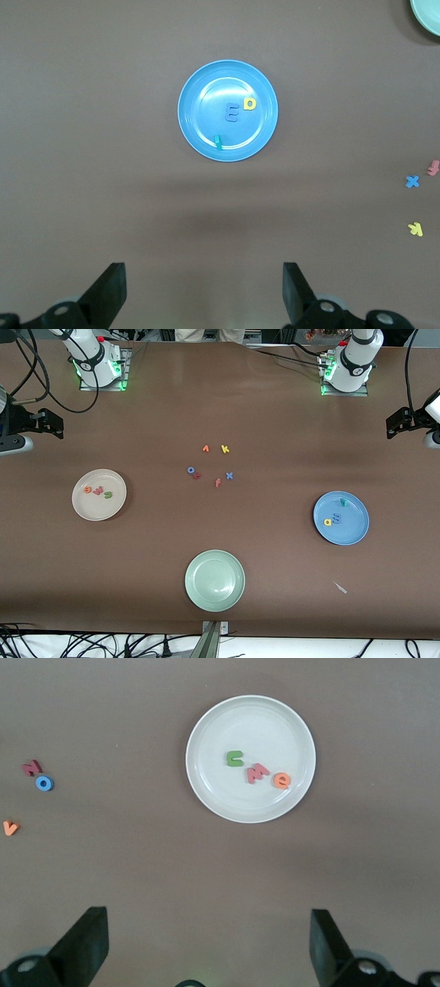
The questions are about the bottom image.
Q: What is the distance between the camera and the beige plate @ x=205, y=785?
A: 552 millimeters
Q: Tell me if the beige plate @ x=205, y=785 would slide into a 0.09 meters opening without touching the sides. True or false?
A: false
